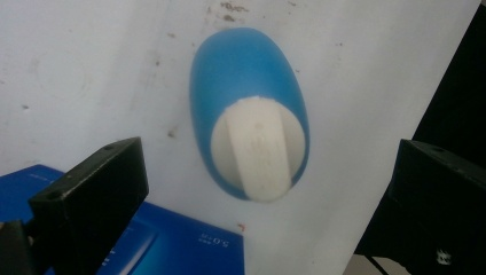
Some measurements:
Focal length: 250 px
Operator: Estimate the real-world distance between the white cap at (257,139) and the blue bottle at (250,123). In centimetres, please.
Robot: 0.6
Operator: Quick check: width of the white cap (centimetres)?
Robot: 3.1
